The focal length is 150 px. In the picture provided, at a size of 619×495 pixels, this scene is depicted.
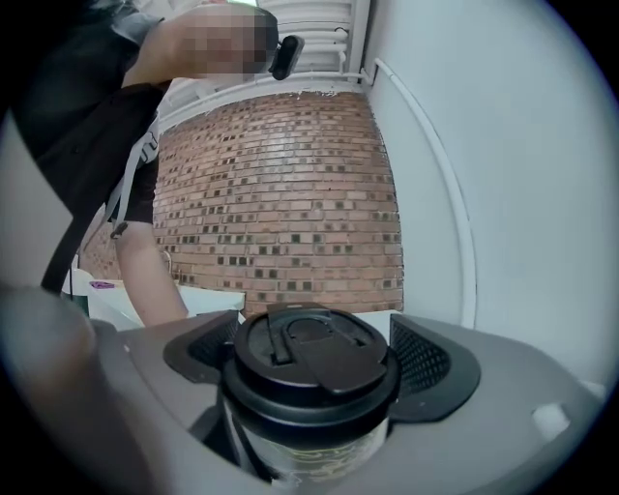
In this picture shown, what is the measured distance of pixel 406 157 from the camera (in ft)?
1.995

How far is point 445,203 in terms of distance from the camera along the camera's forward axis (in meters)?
0.409

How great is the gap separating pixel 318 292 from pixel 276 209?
0.488 meters

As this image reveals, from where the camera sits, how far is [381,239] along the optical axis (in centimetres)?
72.8

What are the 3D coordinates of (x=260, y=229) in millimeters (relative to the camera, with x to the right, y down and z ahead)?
(-283, -78, 749)

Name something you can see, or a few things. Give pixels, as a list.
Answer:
- lid (310, 363)

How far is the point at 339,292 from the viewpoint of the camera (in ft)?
2.284

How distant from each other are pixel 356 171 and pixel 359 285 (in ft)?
2.101

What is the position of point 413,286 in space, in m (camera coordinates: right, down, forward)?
(0.477, 0.204, 0.608)

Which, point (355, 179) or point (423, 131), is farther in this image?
point (355, 179)

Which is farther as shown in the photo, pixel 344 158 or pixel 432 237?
pixel 344 158

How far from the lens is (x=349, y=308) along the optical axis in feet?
2.241

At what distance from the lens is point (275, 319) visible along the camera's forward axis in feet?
0.296

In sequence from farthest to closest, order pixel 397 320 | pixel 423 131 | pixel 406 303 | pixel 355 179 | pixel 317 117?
pixel 317 117 > pixel 355 179 > pixel 406 303 > pixel 423 131 > pixel 397 320

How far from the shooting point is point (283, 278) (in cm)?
71.1

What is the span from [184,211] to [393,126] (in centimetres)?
143.3

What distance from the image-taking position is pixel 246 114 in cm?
90.5

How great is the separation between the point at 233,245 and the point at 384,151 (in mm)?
1091
